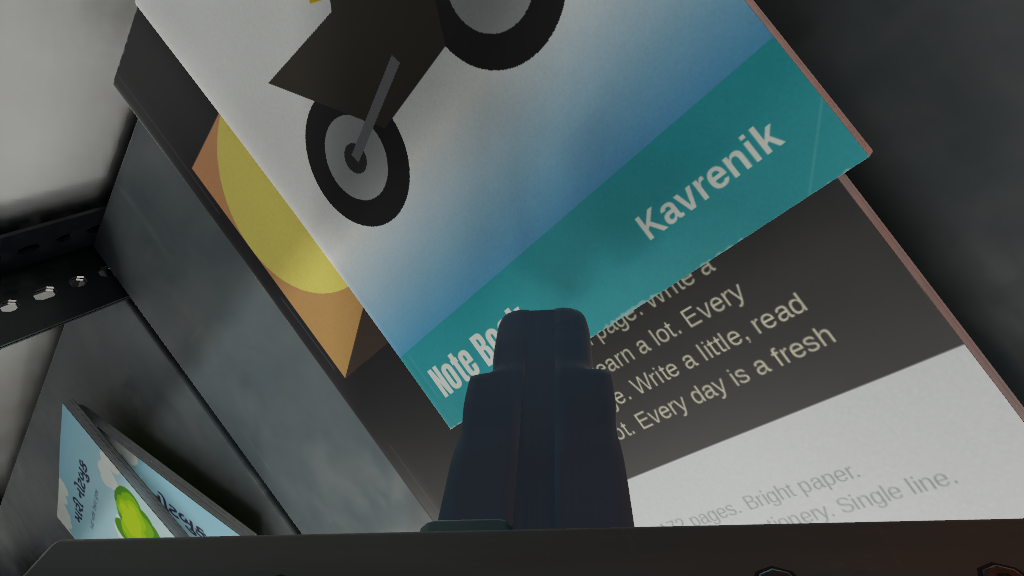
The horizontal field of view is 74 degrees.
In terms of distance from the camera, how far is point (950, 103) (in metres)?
0.160

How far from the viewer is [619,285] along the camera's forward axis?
0.573 feet

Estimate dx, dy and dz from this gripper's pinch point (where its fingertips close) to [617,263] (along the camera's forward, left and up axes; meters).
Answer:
(0.009, -0.019, 0.020)

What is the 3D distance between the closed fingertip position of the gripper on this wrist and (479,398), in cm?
4.2

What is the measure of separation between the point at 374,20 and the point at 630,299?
103mm

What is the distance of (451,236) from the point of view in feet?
0.657

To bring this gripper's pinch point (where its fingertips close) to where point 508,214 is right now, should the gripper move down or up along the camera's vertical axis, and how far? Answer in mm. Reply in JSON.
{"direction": "up", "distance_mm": 34}

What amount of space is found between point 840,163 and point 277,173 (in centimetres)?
17.7

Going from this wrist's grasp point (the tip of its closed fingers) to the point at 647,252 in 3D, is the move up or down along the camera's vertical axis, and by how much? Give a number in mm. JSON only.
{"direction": "up", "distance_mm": 23}

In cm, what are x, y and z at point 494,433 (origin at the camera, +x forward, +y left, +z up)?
(11.4, 0.3, -2.4)

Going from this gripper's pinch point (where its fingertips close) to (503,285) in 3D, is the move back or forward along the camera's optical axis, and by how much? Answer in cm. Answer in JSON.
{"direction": "forward", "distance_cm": 3.3}

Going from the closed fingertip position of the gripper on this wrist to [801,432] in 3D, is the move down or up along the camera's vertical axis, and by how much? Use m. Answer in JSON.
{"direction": "down", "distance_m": 0.022}

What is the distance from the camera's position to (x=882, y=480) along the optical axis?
161mm

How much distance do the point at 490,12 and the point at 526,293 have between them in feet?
0.244

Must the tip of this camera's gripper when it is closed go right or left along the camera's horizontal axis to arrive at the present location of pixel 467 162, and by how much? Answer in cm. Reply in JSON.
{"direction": "left", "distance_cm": 2.0}

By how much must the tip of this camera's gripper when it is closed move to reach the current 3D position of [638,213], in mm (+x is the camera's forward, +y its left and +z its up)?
(1, -23, 32)

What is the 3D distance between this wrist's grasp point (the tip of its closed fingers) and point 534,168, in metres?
0.047

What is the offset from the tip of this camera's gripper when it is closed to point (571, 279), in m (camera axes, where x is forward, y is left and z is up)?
(0.019, -0.008, 0.016)

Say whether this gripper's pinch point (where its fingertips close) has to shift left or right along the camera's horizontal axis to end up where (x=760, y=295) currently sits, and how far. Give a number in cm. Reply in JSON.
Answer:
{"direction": "right", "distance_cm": 5.1}

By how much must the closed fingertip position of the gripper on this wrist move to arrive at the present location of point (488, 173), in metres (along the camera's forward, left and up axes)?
(0.021, 0.014, 0.045)
